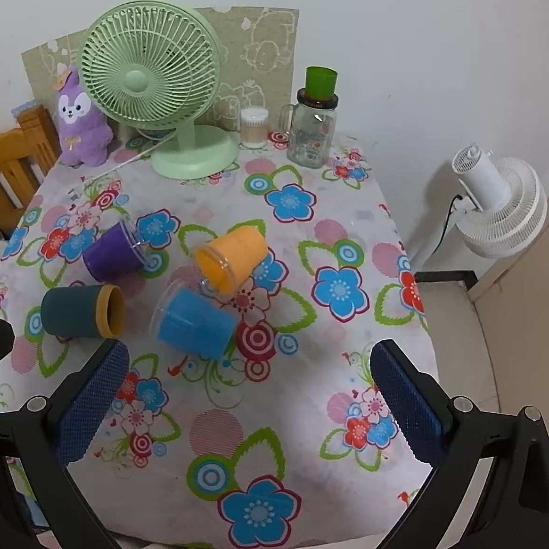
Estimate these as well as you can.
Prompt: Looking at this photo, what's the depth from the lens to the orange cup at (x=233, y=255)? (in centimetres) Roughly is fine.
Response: 33 cm

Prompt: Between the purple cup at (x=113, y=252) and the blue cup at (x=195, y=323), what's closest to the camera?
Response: the blue cup

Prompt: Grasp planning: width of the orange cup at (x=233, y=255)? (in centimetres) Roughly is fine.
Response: 6 cm

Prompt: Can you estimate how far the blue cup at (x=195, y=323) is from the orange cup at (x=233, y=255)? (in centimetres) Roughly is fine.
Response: 9 cm

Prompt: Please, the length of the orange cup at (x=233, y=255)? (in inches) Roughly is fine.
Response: 4 in

